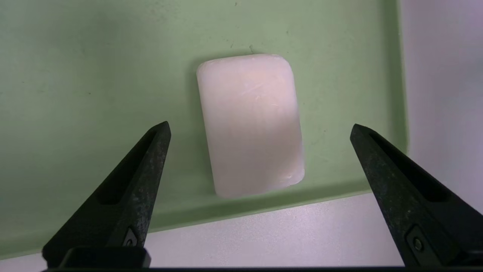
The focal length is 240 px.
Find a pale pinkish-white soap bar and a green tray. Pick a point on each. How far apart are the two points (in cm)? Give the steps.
Pale pinkish-white soap bar: pixel (245, 82), depth ≈ 14.8 cm
Green tray: pixel (101, 57), depth ≈ 15.9 cm
Difference in the image plane ≈ 9.7 cm
Depth difference = 15.9 - 14.8 = 1.1 cm
Distance = sqrt(difference in the image plane^2 + depth difference^2) = sqrt(9.7^2 + 1.1^2) = 9.8 cm
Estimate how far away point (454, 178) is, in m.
0.206
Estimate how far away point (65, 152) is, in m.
0.160
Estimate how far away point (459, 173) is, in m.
0.207
